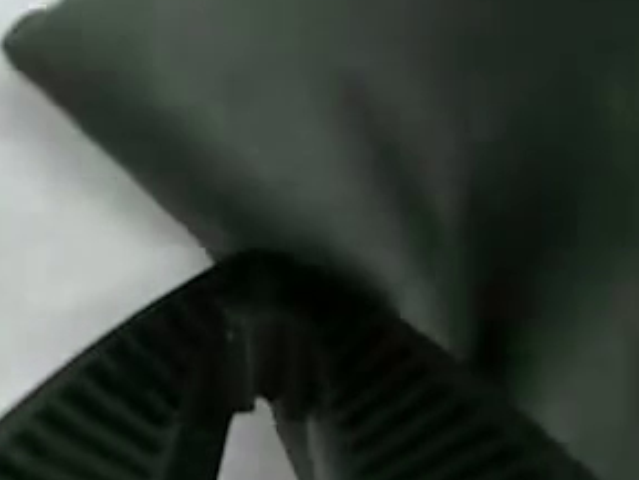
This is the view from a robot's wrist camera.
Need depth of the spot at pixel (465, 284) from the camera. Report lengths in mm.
about 135 millimeters

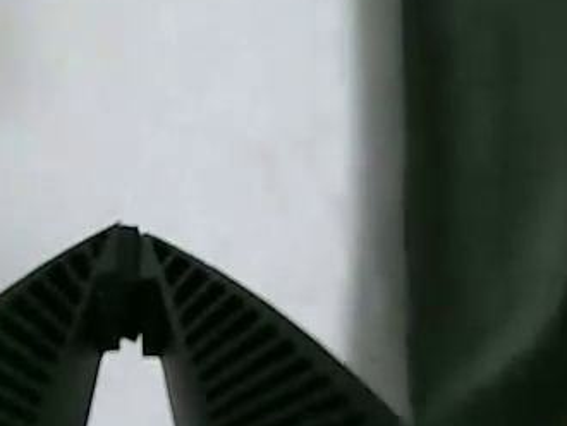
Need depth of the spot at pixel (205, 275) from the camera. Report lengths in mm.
about 118 millimeters

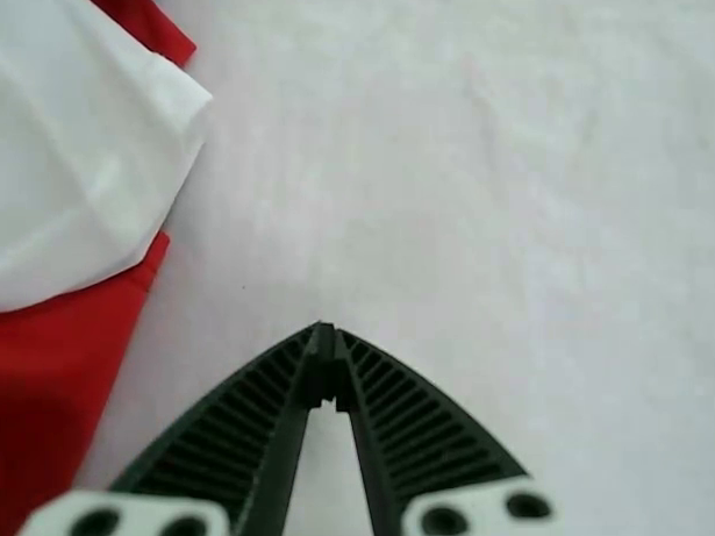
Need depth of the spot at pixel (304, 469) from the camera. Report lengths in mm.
about 141 millimeters

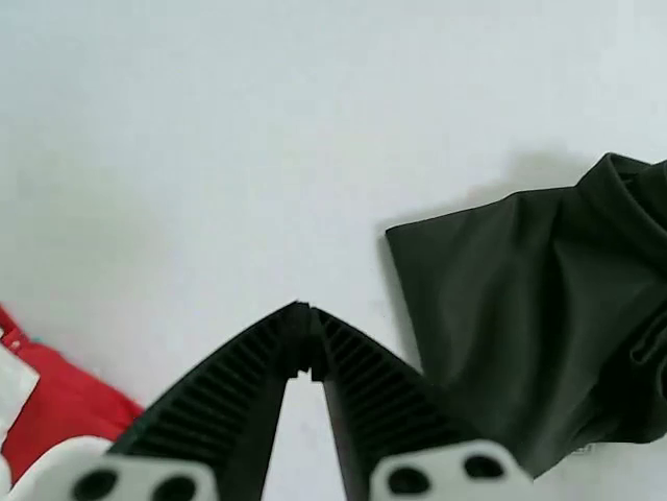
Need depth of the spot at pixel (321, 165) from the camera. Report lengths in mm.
about 292 millimeters

